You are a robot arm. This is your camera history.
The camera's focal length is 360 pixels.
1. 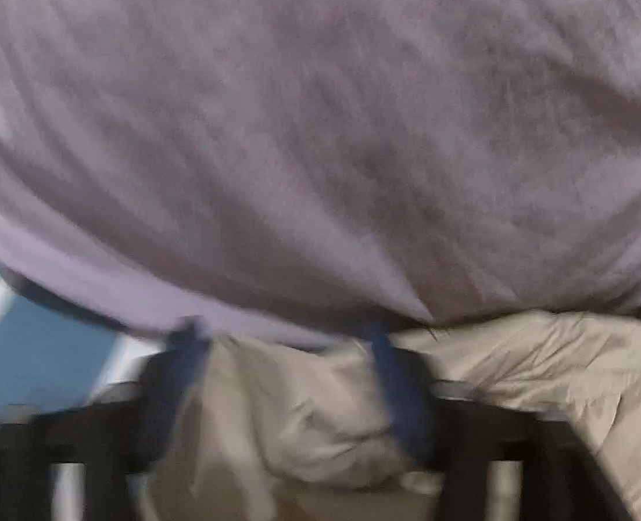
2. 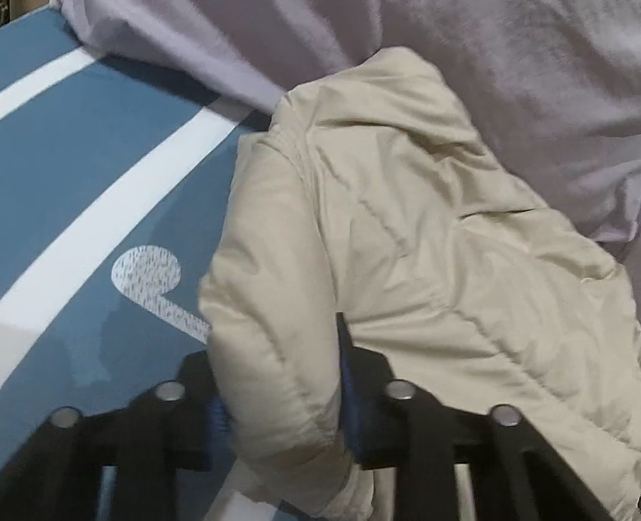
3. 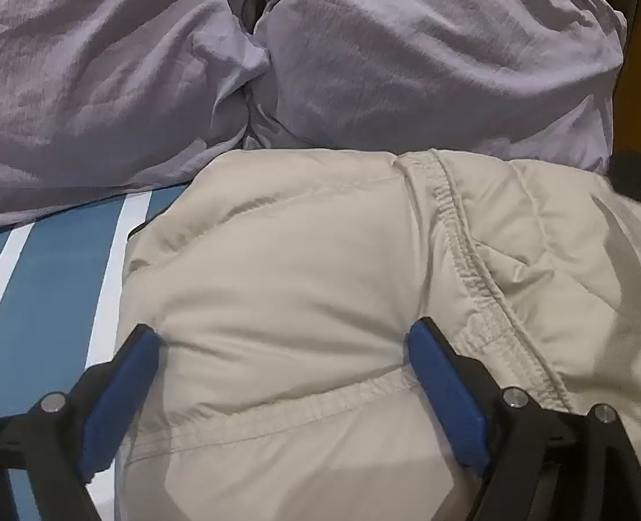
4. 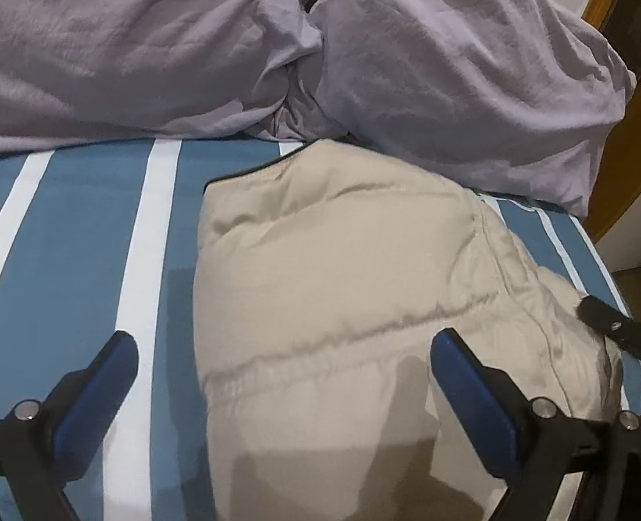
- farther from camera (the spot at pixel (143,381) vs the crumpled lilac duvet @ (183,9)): The crumpled lilac duvet @ (183,9).
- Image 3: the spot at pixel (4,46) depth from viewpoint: 7 inches.
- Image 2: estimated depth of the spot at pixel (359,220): 6 inches.
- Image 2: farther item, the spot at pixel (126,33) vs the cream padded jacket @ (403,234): The spot at pixel (126,33).
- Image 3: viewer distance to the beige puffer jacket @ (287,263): 5 inches.
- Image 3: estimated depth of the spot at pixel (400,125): 13 inches.
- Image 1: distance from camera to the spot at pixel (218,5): 4 inches.
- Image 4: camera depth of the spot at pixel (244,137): 14 inches.
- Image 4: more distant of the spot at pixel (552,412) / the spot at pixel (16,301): The spot at pixel (16,301).
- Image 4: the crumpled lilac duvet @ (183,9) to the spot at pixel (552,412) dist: 13 inches.
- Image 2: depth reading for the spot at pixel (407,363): 6 inches.
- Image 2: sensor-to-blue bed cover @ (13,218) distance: 5 inches.
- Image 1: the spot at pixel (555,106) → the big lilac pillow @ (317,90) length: 4 inches.
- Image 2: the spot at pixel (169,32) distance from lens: 8 inches.
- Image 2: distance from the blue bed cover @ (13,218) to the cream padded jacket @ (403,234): 8 inches.
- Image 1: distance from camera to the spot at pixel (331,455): 6 inches.
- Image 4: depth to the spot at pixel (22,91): 8 inches.
